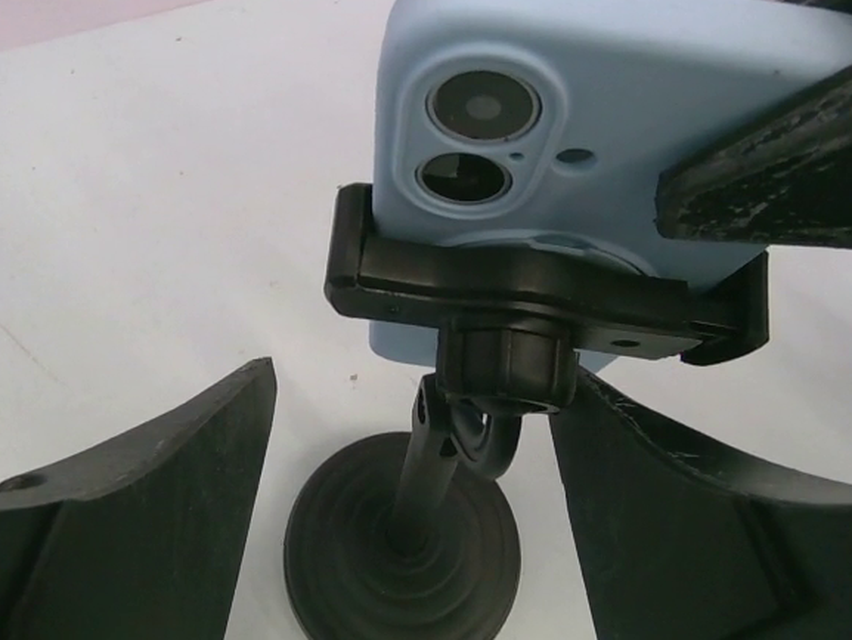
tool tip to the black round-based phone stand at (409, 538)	144 millimeters
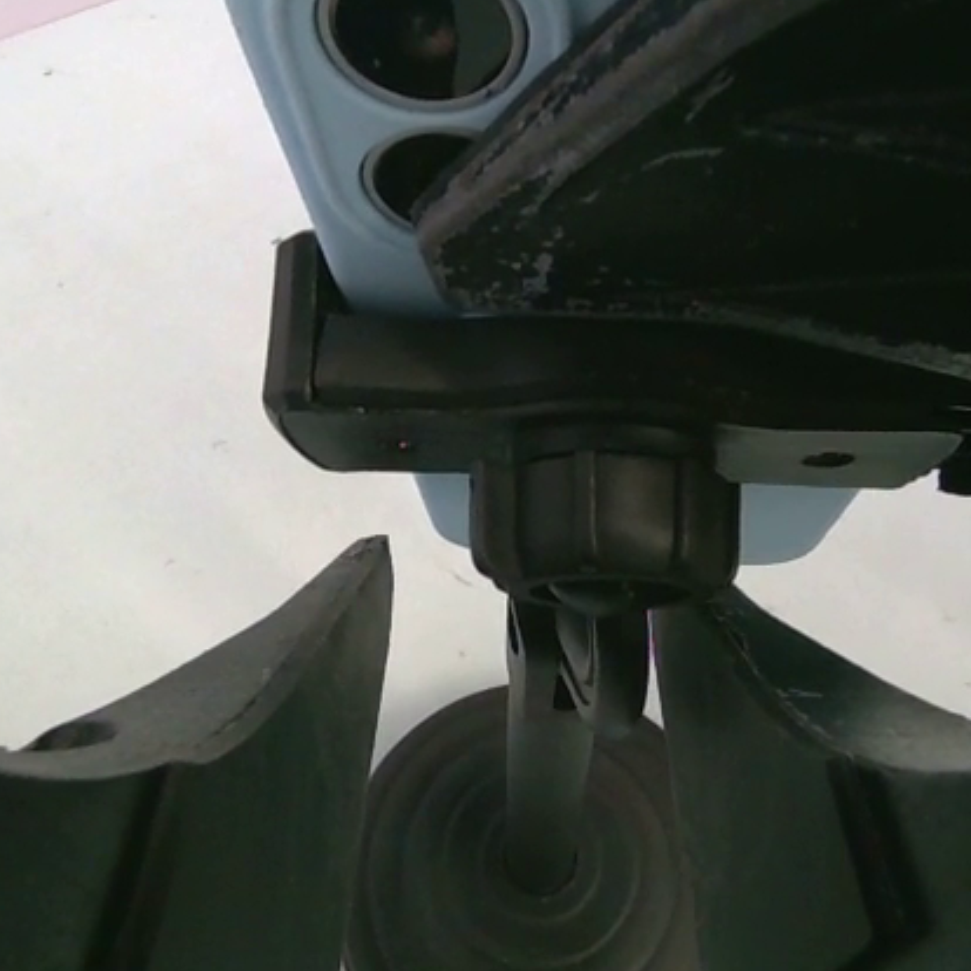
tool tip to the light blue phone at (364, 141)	79 millimeters
